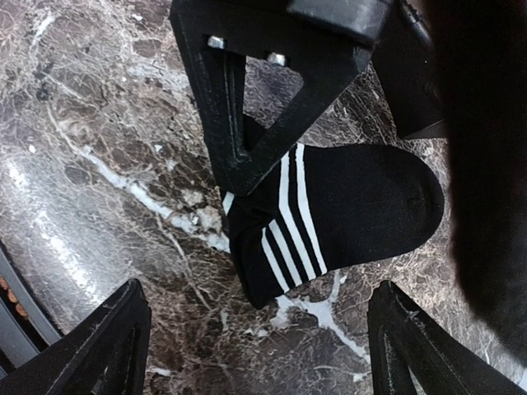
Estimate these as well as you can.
In the left-right direction, how far is the black sock at (347, 210) from the fingers, in cm?

5.4 cm right.

Still short of the black sock at (347, 210) after the jaws advance 18 cm straight ahead? Yes or no?

No.

